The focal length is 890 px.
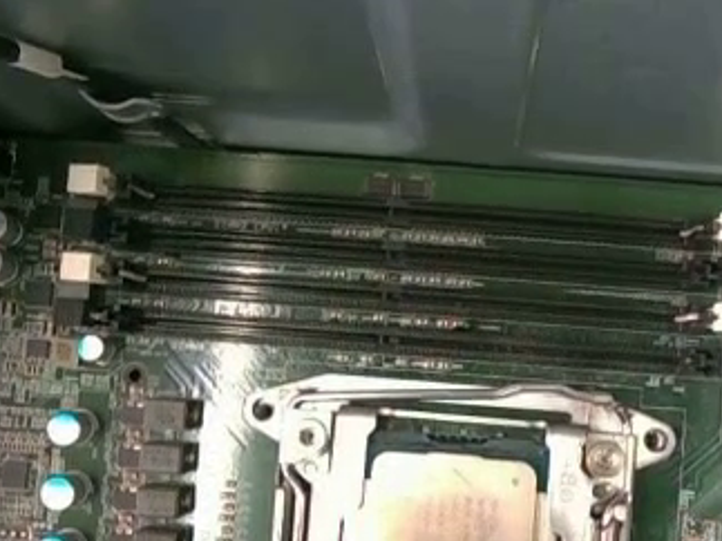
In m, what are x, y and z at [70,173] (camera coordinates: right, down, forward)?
(-0.065, -0.021, 0.210)

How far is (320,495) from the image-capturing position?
20.5 centimetres

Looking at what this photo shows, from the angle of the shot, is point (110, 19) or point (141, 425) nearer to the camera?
point (110, 19)

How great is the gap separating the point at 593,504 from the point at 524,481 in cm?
1.8

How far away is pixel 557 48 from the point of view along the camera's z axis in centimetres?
14.8

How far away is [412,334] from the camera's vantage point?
21.1 centimetres

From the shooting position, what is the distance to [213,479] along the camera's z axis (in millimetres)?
214

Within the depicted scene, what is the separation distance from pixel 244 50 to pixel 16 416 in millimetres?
109

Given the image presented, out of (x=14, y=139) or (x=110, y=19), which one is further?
(x=14, y=139)

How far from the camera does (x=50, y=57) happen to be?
0.615 ft

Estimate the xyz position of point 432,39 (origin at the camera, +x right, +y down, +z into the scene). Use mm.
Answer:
(12, -39, 152)

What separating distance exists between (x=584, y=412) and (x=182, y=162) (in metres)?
0.115

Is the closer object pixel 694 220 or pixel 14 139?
pixel 694 220

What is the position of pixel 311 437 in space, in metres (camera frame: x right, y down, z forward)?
(-0.011, 0.039, 0.208)

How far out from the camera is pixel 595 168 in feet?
0.692

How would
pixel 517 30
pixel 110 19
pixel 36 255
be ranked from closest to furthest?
pixel 517 30 < pixel 110 19 < pixel 36 255

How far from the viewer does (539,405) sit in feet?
0.673

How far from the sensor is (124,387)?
220mm

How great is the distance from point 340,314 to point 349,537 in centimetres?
5.3

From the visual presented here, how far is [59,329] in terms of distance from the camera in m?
0.223

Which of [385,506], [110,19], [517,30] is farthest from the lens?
[385,506]

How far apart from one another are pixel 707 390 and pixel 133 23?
0.482 feet

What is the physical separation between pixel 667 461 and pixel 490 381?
4.6 cm
